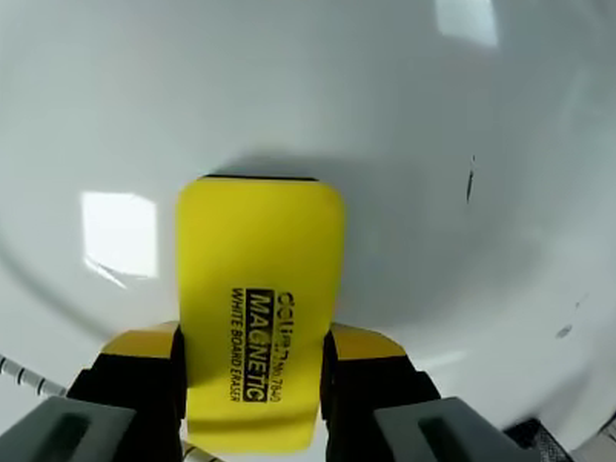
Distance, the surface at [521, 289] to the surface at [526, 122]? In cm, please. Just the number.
8

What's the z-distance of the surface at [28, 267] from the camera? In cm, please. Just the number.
11

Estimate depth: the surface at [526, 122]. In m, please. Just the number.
0.12

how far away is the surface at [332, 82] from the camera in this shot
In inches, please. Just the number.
4

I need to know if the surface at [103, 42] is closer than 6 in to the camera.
yes

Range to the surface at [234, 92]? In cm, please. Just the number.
11

